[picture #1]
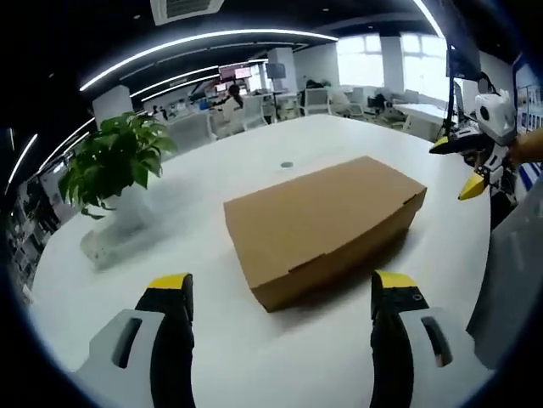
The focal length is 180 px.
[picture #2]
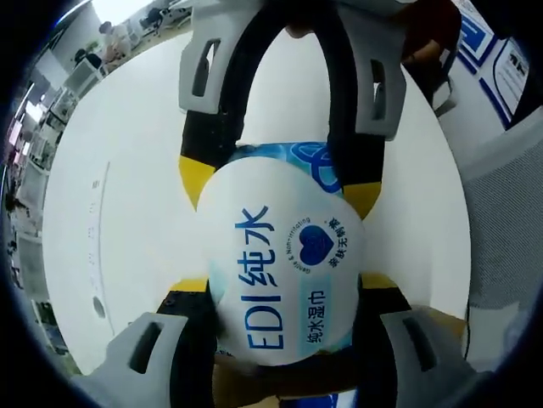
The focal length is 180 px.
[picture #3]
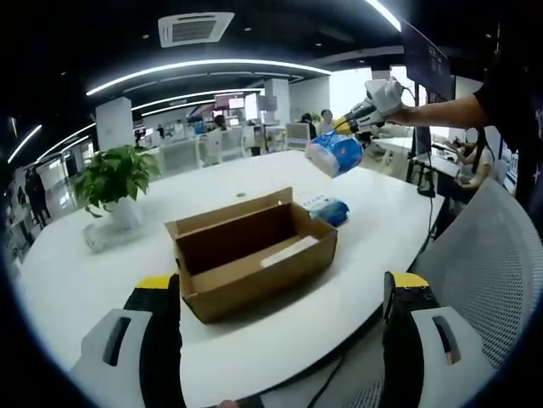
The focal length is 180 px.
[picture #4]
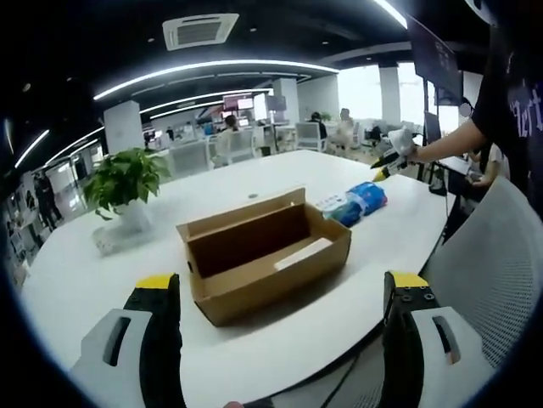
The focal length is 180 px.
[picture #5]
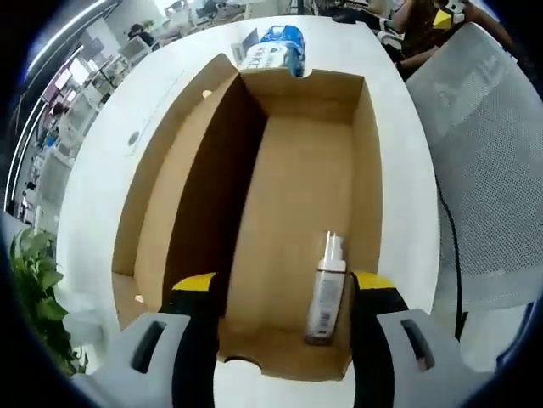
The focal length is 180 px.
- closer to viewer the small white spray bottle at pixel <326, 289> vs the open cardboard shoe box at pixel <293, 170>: The small white spray bottle.
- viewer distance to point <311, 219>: 20 cm.
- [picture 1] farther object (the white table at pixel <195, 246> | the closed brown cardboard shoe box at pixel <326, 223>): The white table.
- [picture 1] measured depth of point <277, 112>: 407 cm.
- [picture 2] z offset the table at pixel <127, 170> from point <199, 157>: 11 cm.
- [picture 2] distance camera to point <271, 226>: 7 cm.
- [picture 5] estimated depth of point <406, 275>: 17 cm.
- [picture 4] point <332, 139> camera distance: 371 cm.
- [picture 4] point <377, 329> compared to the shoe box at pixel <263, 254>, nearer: Point <377, 329>.
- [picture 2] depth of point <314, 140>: 18 cm.
